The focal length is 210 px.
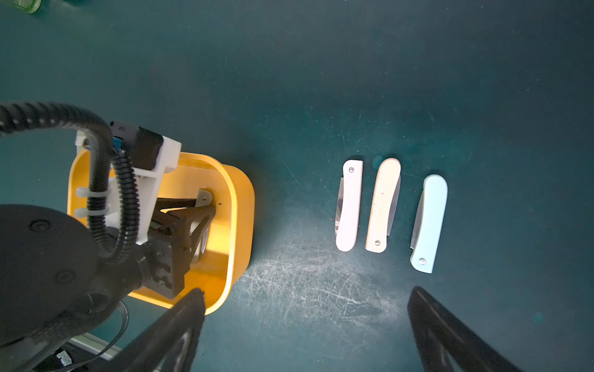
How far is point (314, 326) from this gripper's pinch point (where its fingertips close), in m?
0.20

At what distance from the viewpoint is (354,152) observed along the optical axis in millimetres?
246

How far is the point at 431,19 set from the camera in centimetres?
22.4

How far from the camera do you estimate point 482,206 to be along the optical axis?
21.5 centimetres

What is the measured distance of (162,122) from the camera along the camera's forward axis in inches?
12.43

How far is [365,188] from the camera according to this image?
244 millimetres

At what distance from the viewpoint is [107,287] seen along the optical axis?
15.8 centimetres

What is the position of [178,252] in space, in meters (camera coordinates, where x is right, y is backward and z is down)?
(-0.115, -0.201, 0.061)

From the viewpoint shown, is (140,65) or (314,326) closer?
(314,326)

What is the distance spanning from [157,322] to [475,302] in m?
0.29

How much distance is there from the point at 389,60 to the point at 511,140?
0.14 metres

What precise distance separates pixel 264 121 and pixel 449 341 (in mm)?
258

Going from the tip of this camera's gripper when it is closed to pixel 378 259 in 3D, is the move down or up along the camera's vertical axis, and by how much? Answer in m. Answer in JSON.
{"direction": "down", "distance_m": 0.031}

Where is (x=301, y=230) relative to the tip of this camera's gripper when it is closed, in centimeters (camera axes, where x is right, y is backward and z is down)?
(0.5, -16.9, 0.4)

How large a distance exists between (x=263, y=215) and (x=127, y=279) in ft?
0.48

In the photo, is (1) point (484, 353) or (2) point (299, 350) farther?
(2) point (299, 350)

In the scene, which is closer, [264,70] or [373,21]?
[373,21]

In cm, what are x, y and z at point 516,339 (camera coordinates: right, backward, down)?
(22.2, -21.0, 14.7)

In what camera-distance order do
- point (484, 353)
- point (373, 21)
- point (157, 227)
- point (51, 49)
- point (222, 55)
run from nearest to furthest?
point (484, 353)
point (157, 227)
point (373, 21)
point (222, 55)
point (51, 49)

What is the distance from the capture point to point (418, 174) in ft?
0.75

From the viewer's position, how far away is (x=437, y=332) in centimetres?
7.6

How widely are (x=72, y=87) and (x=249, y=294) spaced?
45.2 centimetres

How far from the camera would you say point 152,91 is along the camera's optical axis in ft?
1.05

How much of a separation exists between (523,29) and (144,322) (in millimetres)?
598

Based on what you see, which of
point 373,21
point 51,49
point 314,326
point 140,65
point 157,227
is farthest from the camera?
point 51,49

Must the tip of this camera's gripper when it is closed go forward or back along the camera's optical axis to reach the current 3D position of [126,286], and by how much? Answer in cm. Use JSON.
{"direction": "forward", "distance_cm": 7.8}

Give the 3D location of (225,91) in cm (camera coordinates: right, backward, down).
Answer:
(-10.0, -28.8, -11.9)
